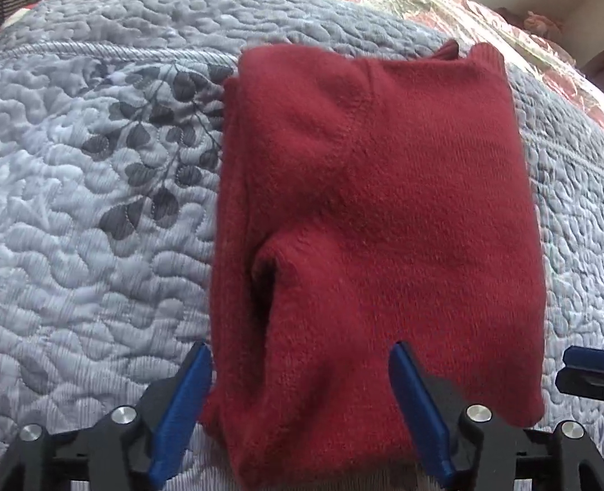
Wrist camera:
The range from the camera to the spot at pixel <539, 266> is 0.181 m.
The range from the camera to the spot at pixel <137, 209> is 0.196 m.
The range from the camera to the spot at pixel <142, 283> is 0.183 m.
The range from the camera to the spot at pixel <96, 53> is 0.223 m.
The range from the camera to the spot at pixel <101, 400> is 0.147 m.
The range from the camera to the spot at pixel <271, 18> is 0.277 m.
